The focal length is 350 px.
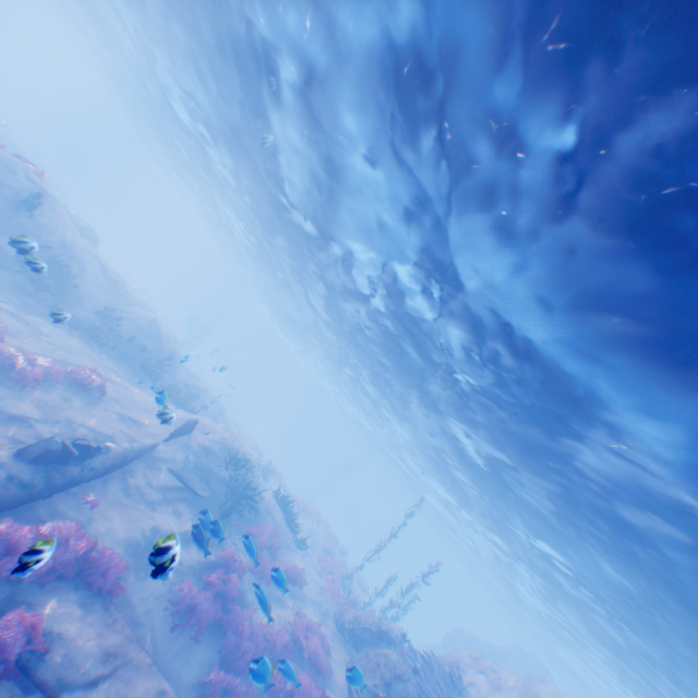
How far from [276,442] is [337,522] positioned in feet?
68.6

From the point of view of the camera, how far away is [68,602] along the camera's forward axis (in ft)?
23.9

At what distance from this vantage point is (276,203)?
20766 millimetres

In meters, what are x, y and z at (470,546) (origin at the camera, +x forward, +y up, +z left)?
(38.78, -22.00, -13.51)

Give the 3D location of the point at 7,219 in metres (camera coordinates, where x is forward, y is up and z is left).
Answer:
(14.62, 5.42, 14.33)

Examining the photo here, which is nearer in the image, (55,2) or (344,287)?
(344,287)

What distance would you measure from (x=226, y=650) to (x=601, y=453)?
1263cm

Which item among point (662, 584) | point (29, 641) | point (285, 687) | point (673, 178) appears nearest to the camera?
point (673, 178)

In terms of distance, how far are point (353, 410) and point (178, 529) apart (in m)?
36.1

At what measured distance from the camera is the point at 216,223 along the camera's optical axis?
143ft

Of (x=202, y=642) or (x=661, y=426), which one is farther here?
(x=202, y=642)

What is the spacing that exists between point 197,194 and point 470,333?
134ft

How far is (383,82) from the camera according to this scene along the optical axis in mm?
8695

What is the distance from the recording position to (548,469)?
13969 mm

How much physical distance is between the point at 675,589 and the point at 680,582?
72 centimetres

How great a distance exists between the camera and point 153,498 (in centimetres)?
1139

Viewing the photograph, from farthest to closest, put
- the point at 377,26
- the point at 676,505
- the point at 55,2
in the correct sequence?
the point at 55,2
the point at 676,505
the point at 377,26

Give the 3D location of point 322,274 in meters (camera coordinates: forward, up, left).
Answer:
(21.98, 4.71, 1.68)

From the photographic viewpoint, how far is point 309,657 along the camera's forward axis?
12344 mm

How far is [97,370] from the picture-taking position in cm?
1359

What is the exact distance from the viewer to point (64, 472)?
8.89 metres

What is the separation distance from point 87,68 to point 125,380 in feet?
207

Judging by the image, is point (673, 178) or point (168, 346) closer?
point (673, 178)
